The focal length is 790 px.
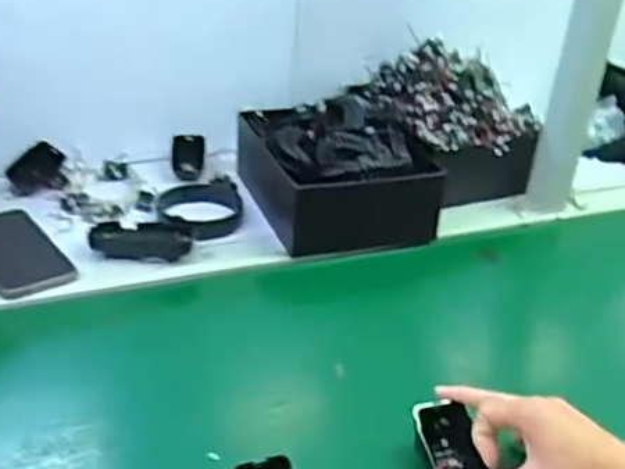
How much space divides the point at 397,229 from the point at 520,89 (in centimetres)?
33.4

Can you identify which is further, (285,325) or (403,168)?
(285,325)

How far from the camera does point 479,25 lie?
3.538ft

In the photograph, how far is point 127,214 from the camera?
915mm

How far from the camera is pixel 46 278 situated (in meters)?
0.784

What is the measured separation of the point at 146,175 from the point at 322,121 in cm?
23.7

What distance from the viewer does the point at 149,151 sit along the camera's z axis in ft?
3.335

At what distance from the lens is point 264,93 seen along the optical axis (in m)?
1.076

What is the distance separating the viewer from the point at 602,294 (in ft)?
4.426

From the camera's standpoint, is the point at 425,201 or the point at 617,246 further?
the point at 617,246

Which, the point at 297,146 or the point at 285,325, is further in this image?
the point at 285,325

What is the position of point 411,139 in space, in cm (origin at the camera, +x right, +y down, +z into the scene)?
(11.9, -11.4, 94.4)

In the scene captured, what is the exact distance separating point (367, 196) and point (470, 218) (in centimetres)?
19.9

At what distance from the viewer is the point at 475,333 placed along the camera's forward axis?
1212mm

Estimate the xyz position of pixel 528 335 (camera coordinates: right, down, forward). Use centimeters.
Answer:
(32.5, 15.1, 118.0)

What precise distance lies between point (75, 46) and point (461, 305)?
0.664 meters

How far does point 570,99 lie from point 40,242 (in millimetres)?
629

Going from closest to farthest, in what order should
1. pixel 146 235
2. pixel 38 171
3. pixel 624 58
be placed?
pixel 146 235
pixel 38 171
pixel 624 58

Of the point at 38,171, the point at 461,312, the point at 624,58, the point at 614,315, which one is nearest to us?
the point at 38,171

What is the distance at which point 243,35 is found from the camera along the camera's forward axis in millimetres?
1042

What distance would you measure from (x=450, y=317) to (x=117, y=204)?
1.810 feet

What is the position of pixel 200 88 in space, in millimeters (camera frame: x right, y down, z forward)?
(-147, -193, 1043)

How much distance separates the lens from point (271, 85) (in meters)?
1.074
